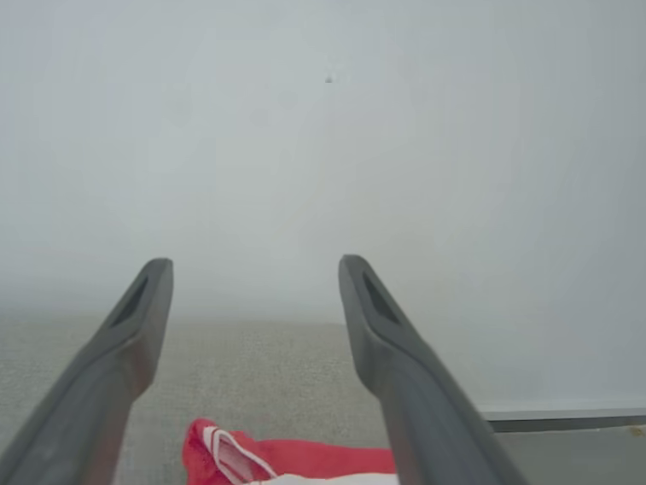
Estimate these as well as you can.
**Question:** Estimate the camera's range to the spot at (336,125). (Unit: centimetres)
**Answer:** 44.9 centimetres

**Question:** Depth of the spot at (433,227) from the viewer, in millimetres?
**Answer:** 521 millimetres

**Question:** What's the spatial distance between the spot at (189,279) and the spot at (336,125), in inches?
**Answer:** 9.6 inches

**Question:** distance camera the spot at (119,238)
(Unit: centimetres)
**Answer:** 45.2 centimetres

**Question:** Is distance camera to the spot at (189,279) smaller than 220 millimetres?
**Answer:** no

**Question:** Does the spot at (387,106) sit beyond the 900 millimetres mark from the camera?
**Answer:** no

